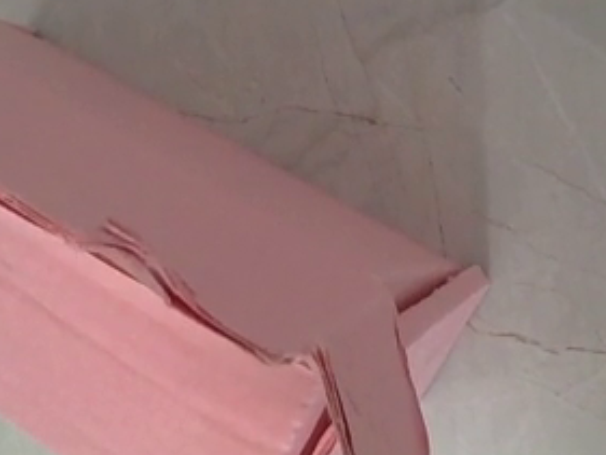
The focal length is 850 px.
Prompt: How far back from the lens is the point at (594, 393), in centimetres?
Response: 20.7cm

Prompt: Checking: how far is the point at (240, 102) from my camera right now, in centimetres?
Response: 23.4cm

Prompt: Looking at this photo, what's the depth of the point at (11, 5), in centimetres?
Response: 25.9cm

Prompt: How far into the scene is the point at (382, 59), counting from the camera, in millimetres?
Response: 219mm

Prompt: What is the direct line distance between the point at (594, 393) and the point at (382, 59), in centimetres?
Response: 10.0cm

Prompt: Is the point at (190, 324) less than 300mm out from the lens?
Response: Yes

